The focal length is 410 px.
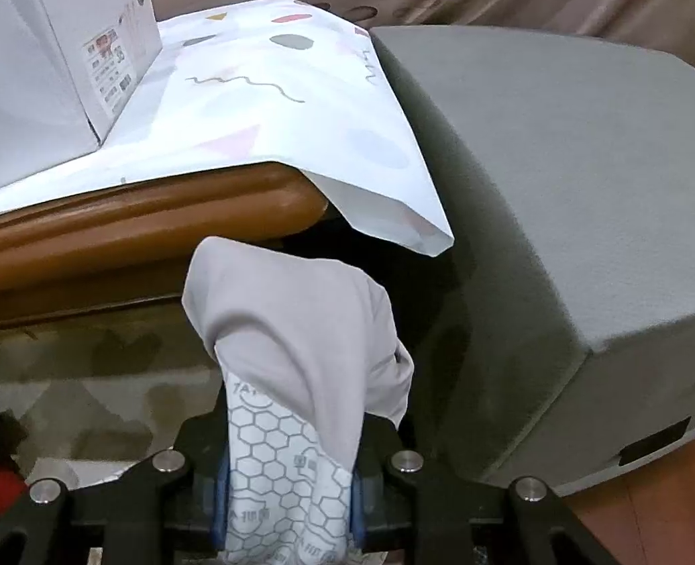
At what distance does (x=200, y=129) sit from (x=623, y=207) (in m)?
0.19

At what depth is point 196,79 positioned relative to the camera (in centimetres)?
20.6

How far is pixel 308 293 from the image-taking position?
0.10 metres

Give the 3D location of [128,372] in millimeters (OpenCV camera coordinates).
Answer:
(-196, 83, 330)

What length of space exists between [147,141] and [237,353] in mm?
112

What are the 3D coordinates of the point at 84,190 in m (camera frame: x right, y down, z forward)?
(-0.098, -0.035, 0.130)

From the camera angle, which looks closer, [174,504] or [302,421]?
[174,504]

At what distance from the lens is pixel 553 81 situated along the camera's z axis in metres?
0.26

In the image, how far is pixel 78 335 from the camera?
357 mm

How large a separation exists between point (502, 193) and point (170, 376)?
297mm

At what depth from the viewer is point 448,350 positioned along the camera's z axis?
0.27 meters

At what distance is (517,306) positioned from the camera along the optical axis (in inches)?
6.41

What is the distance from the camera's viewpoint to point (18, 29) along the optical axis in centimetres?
10.4

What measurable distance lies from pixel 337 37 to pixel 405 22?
7.40 inches

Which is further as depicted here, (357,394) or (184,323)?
(184,323)

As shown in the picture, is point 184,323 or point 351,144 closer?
point 351,144

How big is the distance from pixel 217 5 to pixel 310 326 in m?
0.47

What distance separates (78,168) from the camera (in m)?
0.15

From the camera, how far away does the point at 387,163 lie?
0.560 feet

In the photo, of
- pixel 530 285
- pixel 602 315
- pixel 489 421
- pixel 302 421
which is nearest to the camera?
pixel 302 421

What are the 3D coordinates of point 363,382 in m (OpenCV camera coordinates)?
(0.004, 0.024, 0.096)

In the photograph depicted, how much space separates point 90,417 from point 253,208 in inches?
11.36

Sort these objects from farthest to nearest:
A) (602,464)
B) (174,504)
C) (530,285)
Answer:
(602,464) > (530,285) > (174,504)
